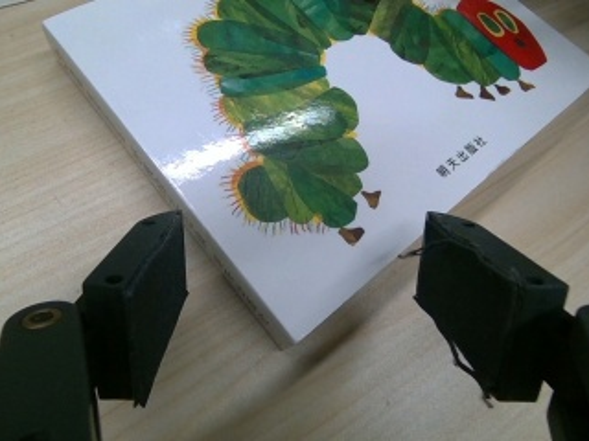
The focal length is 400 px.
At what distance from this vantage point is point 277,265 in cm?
9.2

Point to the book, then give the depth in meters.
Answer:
(323, 118), 0.114 meters

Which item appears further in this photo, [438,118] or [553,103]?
[553,103]

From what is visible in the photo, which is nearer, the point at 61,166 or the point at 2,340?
the point at 2,340

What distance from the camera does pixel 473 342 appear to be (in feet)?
0.25

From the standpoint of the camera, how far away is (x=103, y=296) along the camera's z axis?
61 millimetres

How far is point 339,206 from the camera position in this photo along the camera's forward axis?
10.1 cm

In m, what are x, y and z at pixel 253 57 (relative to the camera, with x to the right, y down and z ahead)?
(-0.013, -0.049, 0.120)

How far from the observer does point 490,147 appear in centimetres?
12.6

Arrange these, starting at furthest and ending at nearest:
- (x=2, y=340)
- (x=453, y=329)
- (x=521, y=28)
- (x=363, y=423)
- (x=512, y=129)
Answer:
(x=521, y=28), (x=512, y=129), (x=363, y=423), (x=453, y=329), (x=2, y=340)

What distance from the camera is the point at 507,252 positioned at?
7.7 centimetres

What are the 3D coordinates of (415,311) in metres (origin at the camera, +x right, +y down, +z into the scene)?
(0.037, 0.028, 0.126)

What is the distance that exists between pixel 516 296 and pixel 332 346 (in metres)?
0.06

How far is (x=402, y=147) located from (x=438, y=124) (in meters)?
0.02

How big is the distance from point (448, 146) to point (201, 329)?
0.293 ft

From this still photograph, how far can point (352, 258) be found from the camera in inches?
3.79

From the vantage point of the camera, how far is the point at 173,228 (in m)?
0.08

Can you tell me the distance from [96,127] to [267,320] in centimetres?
8.8
